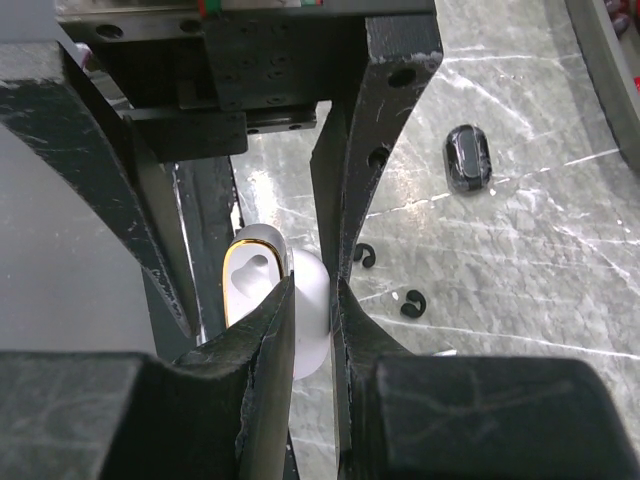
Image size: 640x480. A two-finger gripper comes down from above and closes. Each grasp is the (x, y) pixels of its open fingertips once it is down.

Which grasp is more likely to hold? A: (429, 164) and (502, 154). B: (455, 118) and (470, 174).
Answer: A

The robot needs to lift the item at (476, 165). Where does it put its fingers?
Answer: [[436, 165], [496, 157]]

